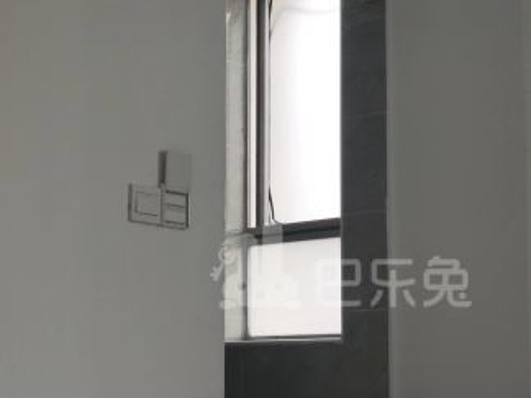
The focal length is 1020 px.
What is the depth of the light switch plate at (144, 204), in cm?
229.1
